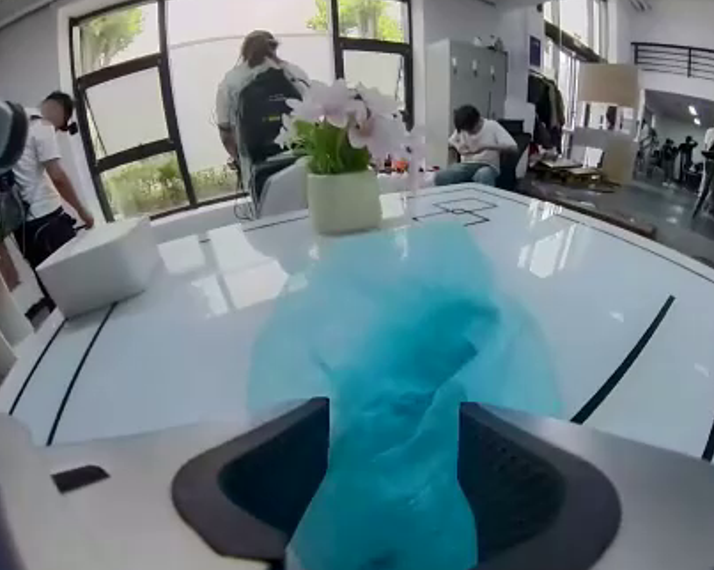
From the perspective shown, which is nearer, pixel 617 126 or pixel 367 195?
pixel 367 195

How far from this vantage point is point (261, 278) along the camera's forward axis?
0.896 ft

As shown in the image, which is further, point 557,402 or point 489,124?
point 489,124

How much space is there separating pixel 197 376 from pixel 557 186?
3.955 m

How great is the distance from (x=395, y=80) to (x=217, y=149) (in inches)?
85.92

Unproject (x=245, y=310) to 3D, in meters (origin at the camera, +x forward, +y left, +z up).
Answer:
(0.228, 0.097, -0.022)

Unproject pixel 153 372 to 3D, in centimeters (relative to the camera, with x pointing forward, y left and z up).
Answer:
(17.2, 15.1, -6.4)

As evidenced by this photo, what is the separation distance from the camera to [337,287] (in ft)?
0.773

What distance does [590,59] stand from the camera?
10.548 feet

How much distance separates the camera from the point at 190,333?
207mm

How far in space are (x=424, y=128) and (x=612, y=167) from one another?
3.209m

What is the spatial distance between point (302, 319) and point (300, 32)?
3.270m

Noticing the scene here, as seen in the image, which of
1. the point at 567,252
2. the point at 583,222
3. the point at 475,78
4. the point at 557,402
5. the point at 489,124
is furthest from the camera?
the point at 475,78

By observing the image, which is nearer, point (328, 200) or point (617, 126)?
point (328, 200)

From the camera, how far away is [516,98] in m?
2.533

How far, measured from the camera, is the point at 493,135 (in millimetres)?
1886

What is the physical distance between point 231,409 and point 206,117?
3.026 m

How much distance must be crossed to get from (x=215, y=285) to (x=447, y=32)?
3.727m

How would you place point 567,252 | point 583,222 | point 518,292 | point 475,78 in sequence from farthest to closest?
1. point 475,78
2. point 583,222
3. point 567,252
4. point 518,292

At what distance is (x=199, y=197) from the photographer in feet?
8.345

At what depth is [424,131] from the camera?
276.6cm

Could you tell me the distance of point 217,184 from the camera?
2568 mm

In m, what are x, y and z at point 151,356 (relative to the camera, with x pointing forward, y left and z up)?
(0.186, 0.164, -0.057)
